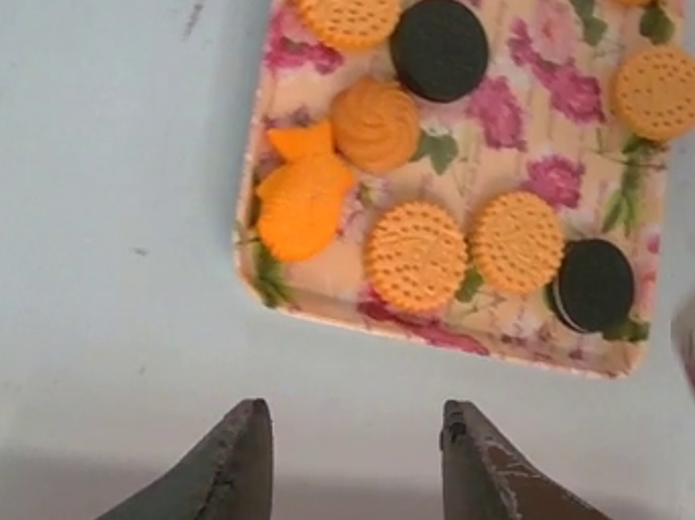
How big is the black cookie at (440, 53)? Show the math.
True size ≈ 4.5 cm
Endpoints: (425, 1), (454, 100)
Apparent size = √((454 - 425)² + (100 - 1)²) = 103 px
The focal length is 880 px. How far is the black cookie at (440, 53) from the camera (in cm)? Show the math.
Depth = focal length · true size / apparent size = 880 · 4.5 / 103 = 38.4 cm
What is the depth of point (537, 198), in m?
0.404
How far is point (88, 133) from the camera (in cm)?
33.5
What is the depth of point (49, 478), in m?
0.322
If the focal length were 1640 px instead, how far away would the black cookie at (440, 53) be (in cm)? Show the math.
Depth = focal length · true size / apparent size = 1640 · 4.5 / 103 = 71.7 cm
